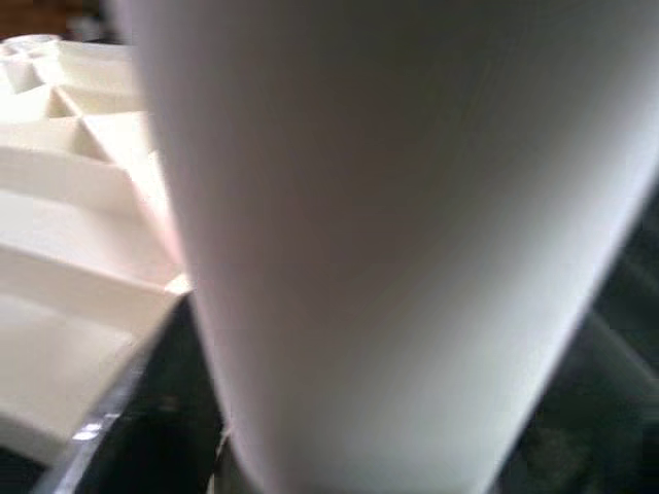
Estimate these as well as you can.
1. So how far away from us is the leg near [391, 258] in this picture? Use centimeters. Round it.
5 centimeters
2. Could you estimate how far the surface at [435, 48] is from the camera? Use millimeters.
39 millimeters
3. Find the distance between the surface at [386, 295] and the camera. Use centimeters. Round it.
5 centimeters
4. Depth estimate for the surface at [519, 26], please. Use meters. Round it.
0.04 meters
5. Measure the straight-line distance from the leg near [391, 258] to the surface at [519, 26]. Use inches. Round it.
1 inch
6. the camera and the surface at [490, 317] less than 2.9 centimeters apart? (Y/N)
N
